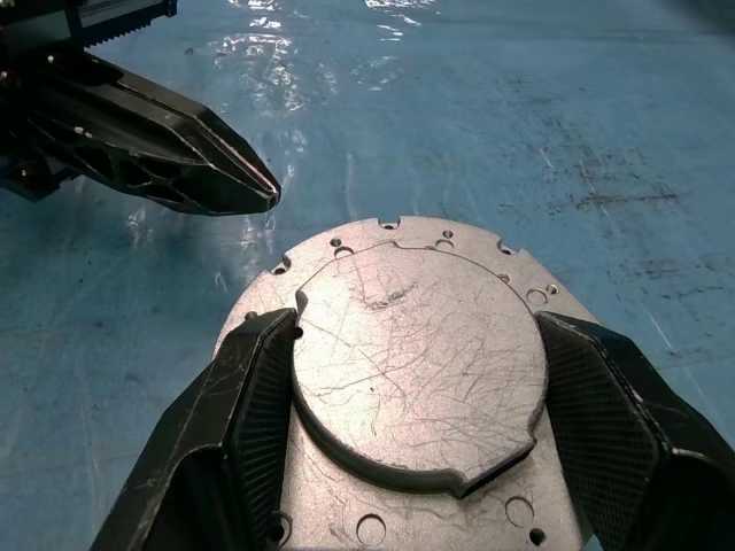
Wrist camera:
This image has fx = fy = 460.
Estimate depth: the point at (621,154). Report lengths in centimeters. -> 23.7 cm
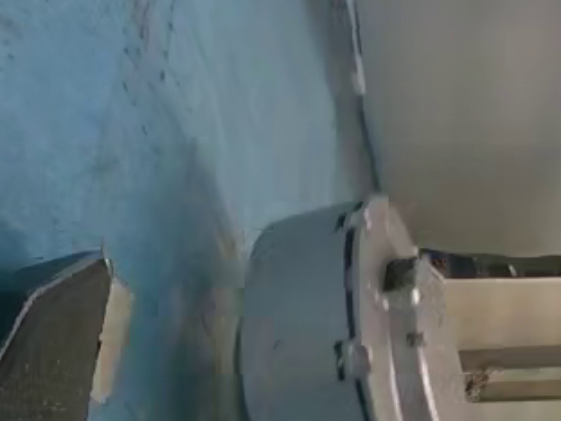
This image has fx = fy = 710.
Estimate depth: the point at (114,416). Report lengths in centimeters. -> 12.6 cm
